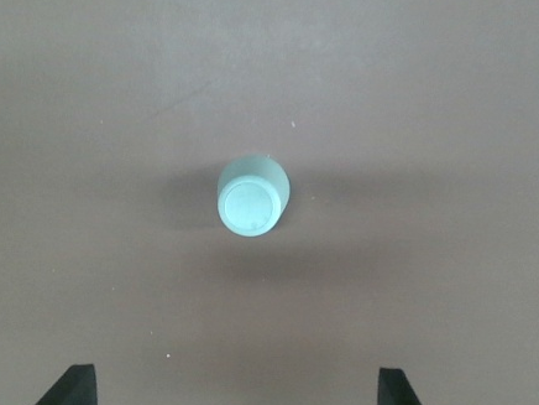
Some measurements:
Query: Tool tip moves 0.43 m along its heading. Still short of the light blue cup at (252, 183) afterwards?
Result: No
Query: Does pointing the jaws straight at the light blue cup at (252, 183) require an upward or a downward shift in the gripper camera image?
Result: Up
